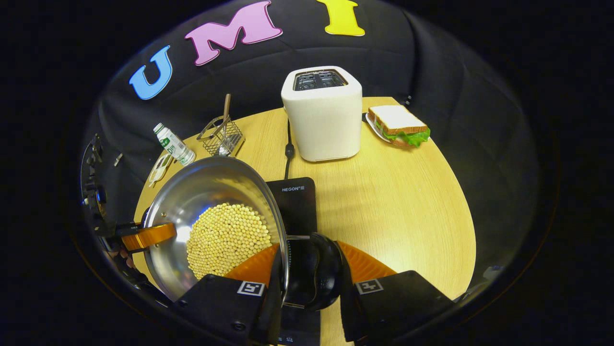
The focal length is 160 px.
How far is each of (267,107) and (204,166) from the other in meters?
0.533

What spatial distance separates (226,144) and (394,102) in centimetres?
53.1

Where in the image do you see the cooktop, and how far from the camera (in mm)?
(297, 202), 212 mm

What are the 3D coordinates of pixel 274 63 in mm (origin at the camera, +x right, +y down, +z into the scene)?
(-127, -490, 430)

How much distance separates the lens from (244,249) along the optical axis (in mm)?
161

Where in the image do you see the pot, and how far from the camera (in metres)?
(211, 211), 0.205 metres

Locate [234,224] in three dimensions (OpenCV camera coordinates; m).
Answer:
(-0.100, 0.075, 0.185)

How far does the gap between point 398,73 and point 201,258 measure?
95.0 cm

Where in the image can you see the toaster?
(322,113)

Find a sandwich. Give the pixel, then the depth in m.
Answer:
(399,126), 0.256 m

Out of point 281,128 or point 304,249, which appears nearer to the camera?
point 304,249

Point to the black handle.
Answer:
(316, 274)

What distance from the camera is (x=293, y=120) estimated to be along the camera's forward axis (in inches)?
8.74

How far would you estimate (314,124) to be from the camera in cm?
22.1

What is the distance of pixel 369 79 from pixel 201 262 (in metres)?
0.838

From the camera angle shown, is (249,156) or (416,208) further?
(249,156)

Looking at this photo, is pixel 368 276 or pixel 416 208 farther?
pixel 416 208

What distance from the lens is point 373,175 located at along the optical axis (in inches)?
10.46

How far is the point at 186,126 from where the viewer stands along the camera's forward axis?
0.586 m

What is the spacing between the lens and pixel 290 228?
191mm

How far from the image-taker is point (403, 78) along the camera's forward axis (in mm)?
489

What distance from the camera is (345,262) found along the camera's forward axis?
0.304ft
